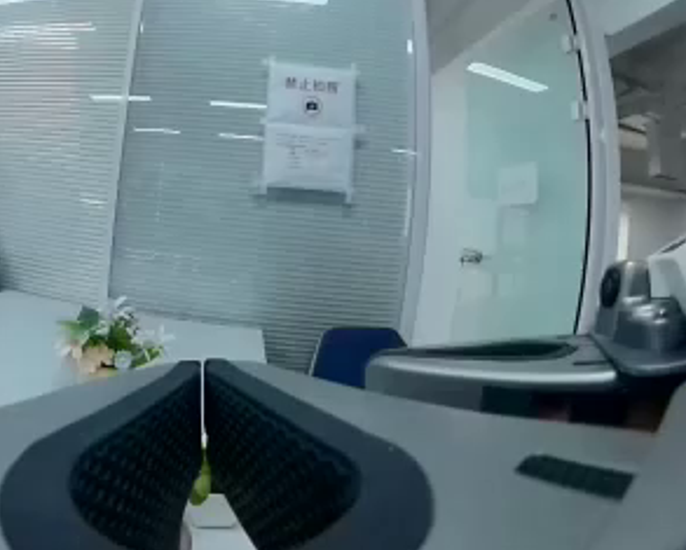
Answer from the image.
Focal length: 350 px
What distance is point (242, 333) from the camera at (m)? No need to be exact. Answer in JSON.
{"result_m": 1.16}
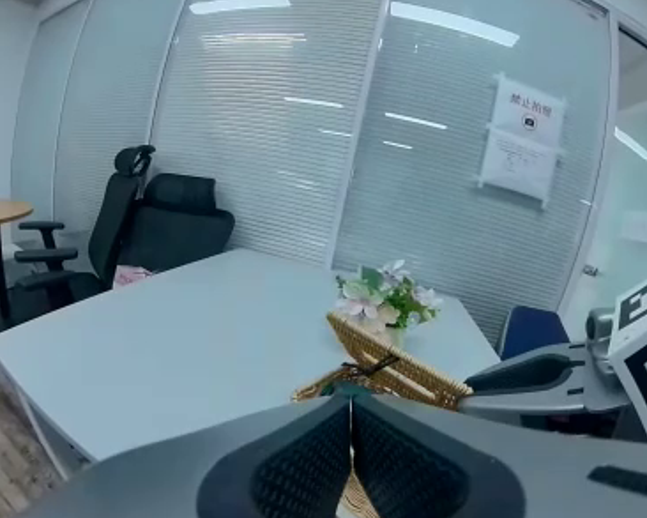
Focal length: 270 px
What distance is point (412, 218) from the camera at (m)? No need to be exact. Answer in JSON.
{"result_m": 1.06}
